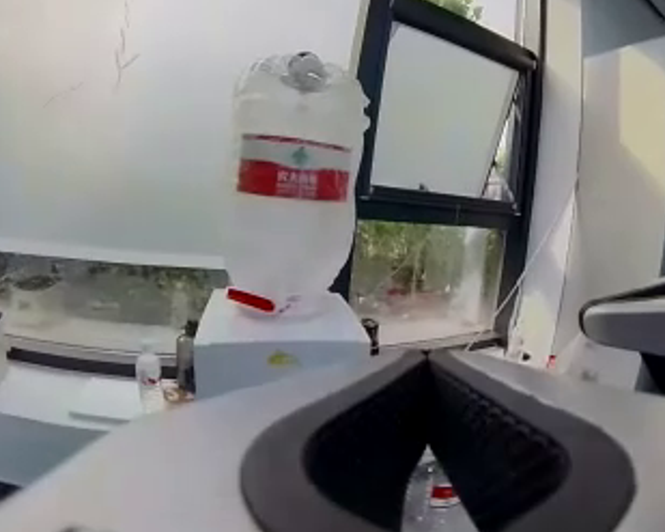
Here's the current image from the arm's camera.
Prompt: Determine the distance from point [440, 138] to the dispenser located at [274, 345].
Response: approx. 1171 millimeters

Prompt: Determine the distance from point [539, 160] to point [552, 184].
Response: approx. 155 millimeters

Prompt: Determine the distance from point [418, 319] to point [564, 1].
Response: approx. 1816 millimeters

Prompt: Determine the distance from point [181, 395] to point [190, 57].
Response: approx. 1113 millimeters

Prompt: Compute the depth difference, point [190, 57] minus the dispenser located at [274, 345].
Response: approx. 437 millimeters

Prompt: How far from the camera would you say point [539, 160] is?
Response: approx. 1297 millimeters

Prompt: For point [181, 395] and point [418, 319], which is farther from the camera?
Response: point [418, 319]

